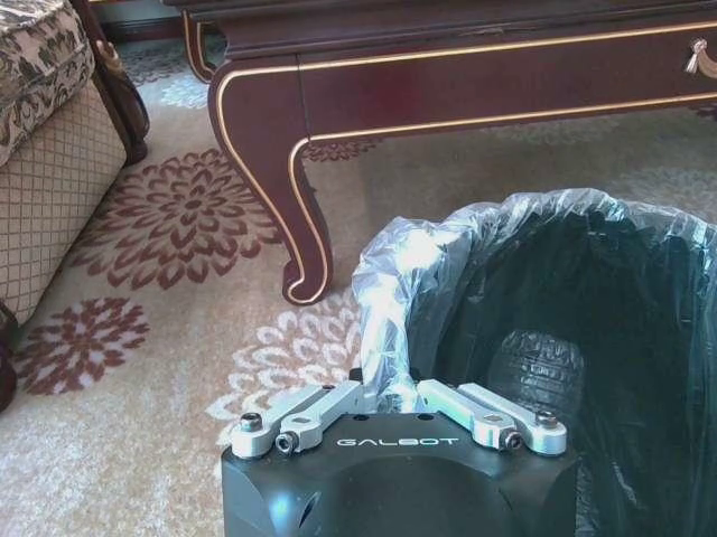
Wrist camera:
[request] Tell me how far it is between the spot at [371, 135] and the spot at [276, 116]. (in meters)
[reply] 0.129 meters
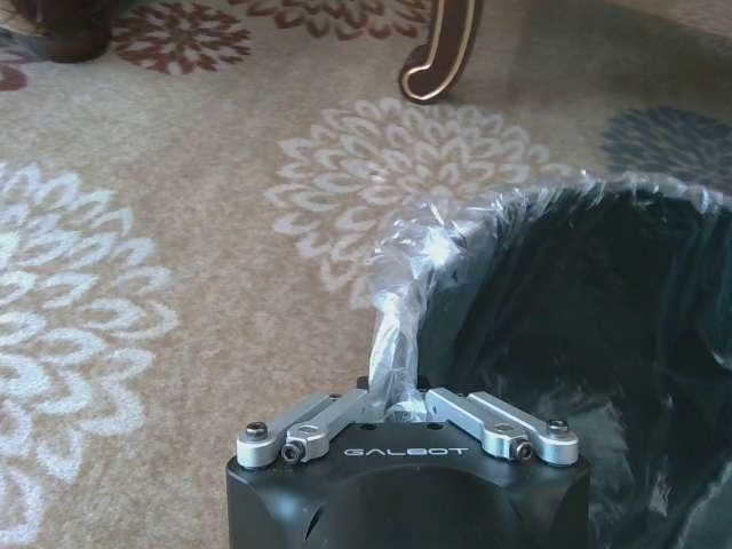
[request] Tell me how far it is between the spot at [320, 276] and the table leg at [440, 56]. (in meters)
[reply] 0.401 meters
